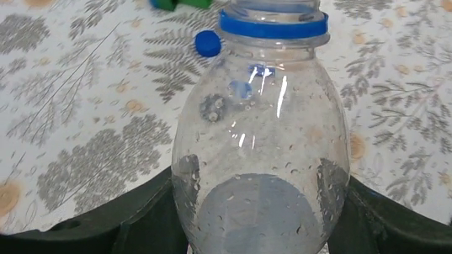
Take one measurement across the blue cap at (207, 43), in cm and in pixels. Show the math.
Real span ≈ 3.0 cm
Opposite edges: (207, 30), (207, 56)
Span in the image = 56 − 30 = 26 px
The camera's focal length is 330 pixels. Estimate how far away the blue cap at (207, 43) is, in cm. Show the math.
Distance from the camera = focal length × real span / span in the image = 330 × 3.0 / 26 = 38.1 cm
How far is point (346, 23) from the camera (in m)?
0.403
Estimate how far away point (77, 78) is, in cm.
35.4
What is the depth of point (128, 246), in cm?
7.3
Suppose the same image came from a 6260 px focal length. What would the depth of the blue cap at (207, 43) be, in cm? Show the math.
Distance from the camera = focal length × real span / span in the image = 6260 × 3.0 / 26 = 722.3 cm
